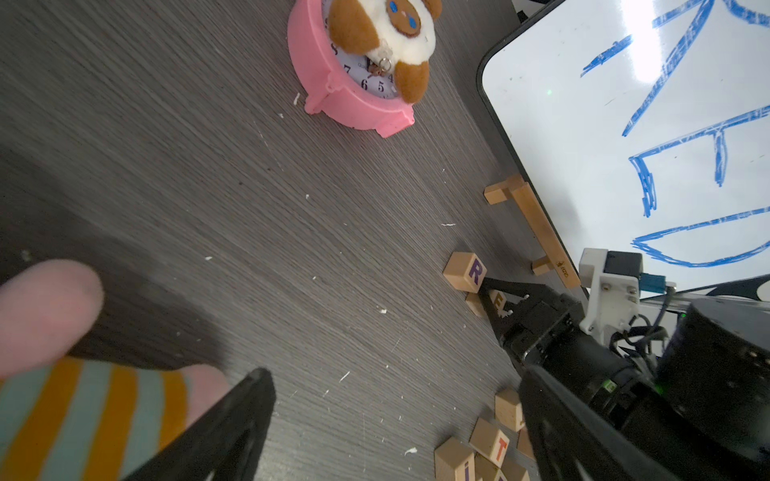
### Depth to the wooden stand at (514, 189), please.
29.6cm

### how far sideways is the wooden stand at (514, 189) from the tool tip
right: 13.7cm

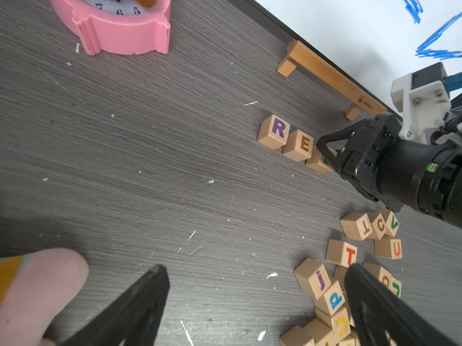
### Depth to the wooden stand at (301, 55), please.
25.7cm

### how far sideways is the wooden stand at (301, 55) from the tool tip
right: 6.5cm

